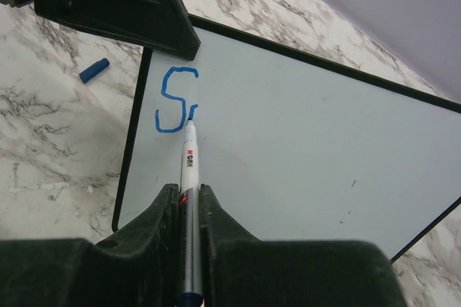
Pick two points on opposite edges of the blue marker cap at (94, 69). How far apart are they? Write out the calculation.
Actual size ≈ 4.0 cm
Endpoints: (81, 79), (107, 60)
Size in the image = √((107 − 81)² + (79 − 60)²) = 32 px
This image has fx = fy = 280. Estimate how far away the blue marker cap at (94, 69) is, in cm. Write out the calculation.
Distance = focal length × actual size / size in the image = 280 × 4.0 / 32 = 35.0 cm
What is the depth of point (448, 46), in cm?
49.0
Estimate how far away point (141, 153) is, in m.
0.212
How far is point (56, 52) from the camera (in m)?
0.335
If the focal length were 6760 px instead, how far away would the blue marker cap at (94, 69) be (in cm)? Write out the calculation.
Distance = focal length × actual size / size in the image = 6760 × 4.0 / 32 = 845.0 cm
